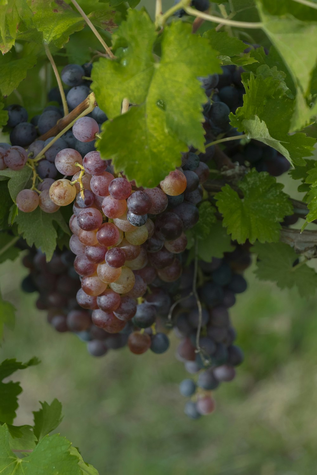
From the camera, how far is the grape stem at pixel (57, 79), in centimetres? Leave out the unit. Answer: 50.0
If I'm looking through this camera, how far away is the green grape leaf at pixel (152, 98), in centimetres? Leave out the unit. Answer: 40.9
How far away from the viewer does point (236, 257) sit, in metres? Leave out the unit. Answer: 0.633
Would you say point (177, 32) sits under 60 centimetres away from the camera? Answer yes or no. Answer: Yes
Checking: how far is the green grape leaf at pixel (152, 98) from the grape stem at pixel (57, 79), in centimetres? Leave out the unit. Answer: 12.1
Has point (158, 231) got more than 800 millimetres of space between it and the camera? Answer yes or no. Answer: No
